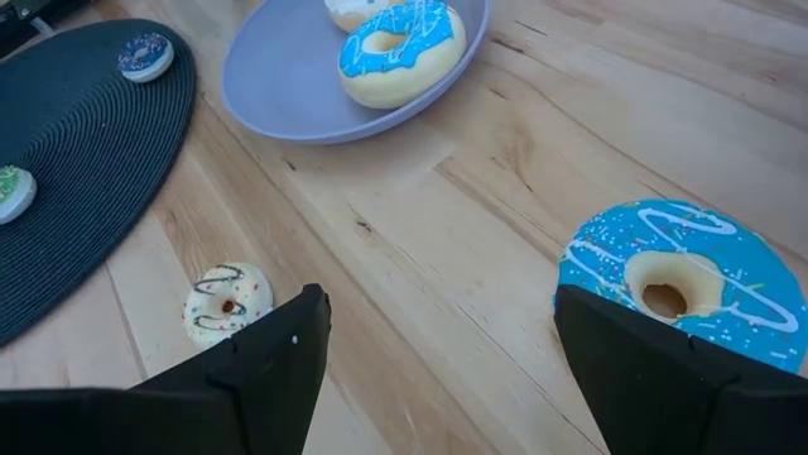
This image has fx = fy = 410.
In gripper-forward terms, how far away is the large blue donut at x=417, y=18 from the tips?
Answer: 18.1 cm.
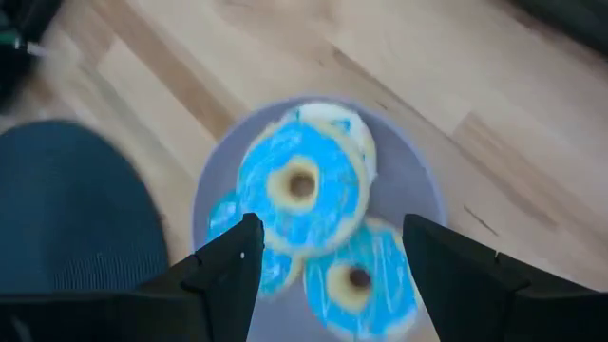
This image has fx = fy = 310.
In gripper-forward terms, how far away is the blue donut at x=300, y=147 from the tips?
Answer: 7.3 cm.
